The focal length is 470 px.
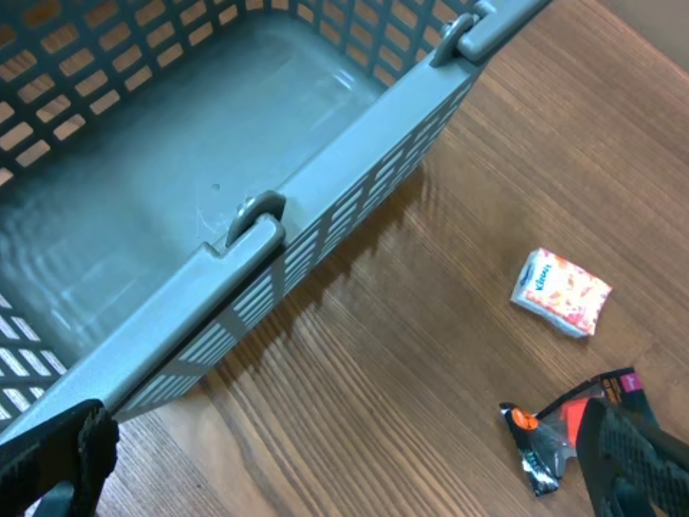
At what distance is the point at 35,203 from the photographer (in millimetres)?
392

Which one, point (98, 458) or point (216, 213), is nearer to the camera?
point (98, 458)

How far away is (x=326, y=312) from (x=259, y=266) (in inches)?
11.06

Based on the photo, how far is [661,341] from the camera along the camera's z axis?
1.386 ft

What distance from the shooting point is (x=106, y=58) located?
377 mm

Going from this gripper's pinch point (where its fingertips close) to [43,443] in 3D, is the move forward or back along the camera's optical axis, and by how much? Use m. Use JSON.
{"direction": "back", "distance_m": 0.020}

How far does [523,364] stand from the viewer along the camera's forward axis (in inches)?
16.06

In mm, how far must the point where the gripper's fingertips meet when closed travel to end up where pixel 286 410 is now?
305

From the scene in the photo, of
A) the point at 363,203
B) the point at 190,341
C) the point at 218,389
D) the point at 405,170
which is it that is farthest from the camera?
the point at 218,389

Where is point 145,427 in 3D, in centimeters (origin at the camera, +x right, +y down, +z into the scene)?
(-16.0, 13.5, 37.2)

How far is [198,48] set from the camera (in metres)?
0.44

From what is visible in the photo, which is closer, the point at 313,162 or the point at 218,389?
the point at 313,162

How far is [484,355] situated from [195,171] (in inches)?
11.88

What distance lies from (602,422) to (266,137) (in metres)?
0.39

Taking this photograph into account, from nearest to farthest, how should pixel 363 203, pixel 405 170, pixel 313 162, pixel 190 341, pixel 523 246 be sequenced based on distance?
pixel 190 341
pixel 313 162
pixel 363 203
pixel 405 170
pixel 523 246

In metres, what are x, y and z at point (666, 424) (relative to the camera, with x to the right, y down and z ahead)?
(0.281, 0.144, 0.399)

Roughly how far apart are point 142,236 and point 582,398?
398 mm

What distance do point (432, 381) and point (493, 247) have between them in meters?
0.14

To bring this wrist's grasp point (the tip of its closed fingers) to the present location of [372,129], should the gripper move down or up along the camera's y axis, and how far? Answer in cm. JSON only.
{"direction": "up", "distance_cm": 7.7}

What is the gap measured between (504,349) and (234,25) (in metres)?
0.40

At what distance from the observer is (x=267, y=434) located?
0.38 m

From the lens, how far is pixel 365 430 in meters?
0.38

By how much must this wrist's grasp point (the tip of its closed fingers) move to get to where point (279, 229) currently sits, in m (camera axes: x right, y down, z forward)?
(-0.018, -0.042, 0.038)

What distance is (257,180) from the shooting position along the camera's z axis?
41.5 centimetres

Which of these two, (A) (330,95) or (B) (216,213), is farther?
(A) (330,95)

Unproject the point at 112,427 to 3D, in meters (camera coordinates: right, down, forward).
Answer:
(-0.048, 0.035, 0.096)

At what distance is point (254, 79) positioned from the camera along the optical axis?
1.456ft
